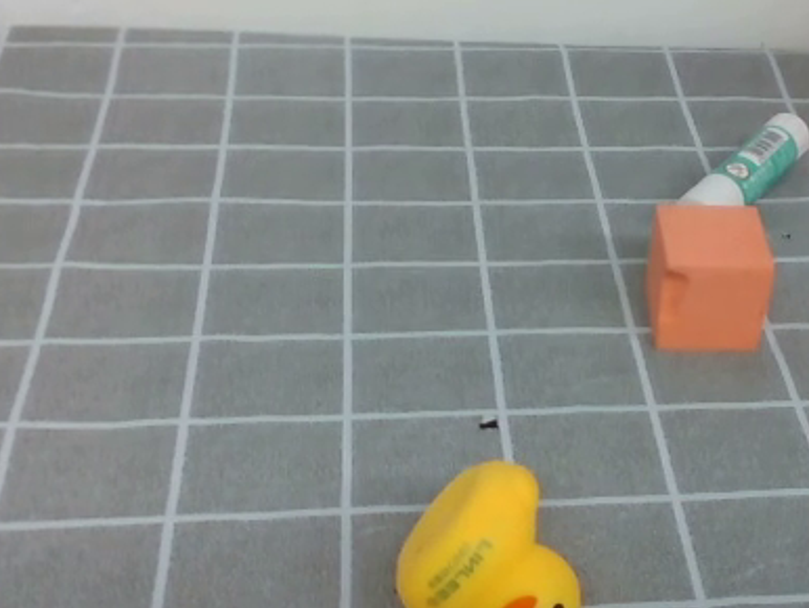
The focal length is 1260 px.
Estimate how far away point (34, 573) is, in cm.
34.9
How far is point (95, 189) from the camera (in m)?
0.488
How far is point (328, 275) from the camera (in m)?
0.458
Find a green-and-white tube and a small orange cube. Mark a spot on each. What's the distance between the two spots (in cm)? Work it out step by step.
Green-and-white tube: at (770, 154), depth ≈ 51.8 cm
Small orange cube: at (713, 269), depth ≈ 42.1 cm
Offset across the image ≈ 6.4 cm
Depth offset = 51.8 − 42.1 = 9.7 cm
Distance = √(offset across the image² + depth offset²) = √(6.4² + 9.7²) = 11.6 cm
